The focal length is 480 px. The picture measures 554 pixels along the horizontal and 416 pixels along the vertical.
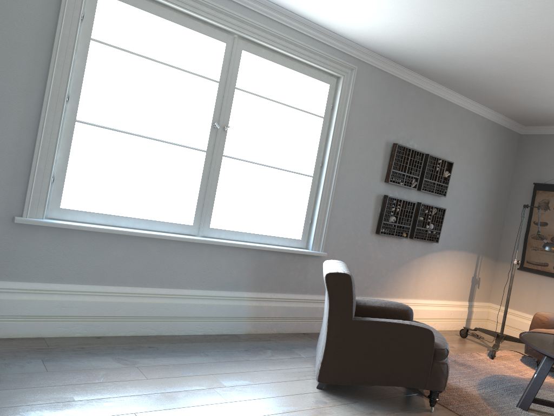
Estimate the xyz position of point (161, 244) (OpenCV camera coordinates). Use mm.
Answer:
(-877, 301, 3642)

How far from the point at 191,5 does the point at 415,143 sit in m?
2.82

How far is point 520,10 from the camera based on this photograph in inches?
128

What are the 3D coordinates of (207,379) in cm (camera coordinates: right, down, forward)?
(-43, 109, 299)

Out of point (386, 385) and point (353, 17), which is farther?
point (353, 17)

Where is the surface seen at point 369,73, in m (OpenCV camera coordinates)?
(0.90, -1.28, 4.69)

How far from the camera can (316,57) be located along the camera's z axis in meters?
4.27

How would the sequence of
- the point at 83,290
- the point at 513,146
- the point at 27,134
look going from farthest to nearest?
the point at 513,146, the point at 83,290, the point at 27,134

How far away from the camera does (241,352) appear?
143 inches

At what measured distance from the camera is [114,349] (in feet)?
10.5

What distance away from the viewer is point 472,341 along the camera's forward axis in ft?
18.1

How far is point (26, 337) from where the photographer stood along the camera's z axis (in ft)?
10.3

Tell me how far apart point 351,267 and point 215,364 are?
6.64 ft

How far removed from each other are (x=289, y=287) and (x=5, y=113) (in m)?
2.66

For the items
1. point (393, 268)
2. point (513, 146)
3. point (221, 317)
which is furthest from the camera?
point (513, 146)

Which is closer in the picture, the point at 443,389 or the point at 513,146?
the point at 443,389

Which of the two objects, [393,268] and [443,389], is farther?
[393,268]

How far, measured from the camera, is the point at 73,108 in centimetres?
321

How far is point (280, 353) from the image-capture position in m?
3.76

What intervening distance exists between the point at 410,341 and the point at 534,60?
2670 millimetres

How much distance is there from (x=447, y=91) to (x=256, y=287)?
3082 mm

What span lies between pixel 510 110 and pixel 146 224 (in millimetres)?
4476

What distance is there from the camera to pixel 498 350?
5.31 m
